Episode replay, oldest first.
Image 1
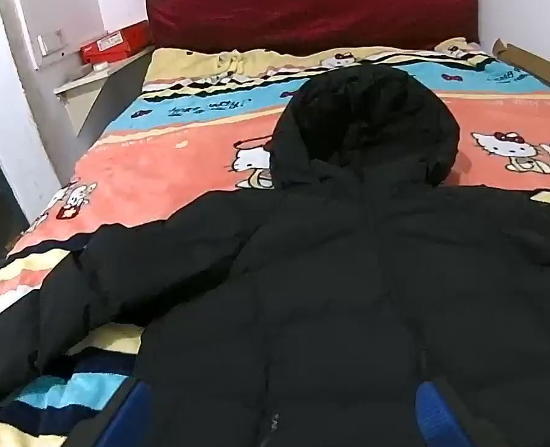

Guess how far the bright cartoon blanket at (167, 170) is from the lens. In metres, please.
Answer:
roughly 0.75 meters
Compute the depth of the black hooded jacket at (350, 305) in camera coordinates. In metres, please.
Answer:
roughly 0.37 meters
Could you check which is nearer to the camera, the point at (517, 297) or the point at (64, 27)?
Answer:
the point at (517, 297)
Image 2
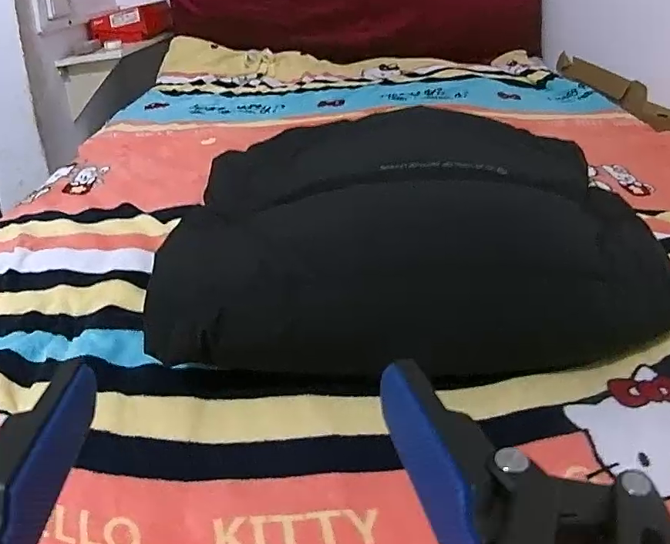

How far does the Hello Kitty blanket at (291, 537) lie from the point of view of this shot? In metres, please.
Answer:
roughly 0.24 meters
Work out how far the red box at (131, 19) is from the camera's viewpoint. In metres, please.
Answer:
roughly 1.39 meters
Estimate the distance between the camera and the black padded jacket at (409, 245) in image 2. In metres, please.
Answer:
roughly 0.36 meters
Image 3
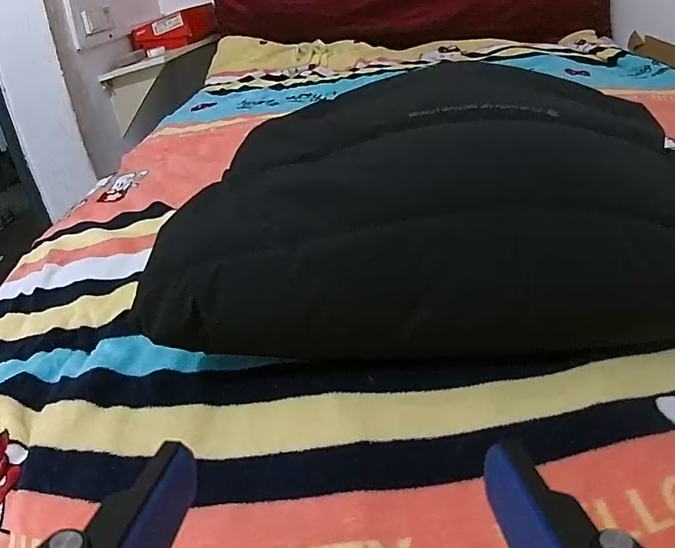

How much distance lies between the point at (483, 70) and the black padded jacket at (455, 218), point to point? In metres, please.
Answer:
roughly 0.22 meters
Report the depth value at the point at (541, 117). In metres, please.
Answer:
roughly 0.32 meters
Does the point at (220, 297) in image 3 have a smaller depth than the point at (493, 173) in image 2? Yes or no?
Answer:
yes
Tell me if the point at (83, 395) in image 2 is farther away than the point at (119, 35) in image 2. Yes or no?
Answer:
no
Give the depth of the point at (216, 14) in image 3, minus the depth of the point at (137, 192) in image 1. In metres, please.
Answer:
0.86 meters
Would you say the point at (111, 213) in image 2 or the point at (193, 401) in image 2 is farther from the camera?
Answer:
the point at (111, 213) in image 2
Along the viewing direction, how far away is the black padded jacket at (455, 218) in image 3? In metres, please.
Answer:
roughly 0.27 meters
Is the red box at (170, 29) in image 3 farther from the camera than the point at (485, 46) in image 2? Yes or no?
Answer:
no
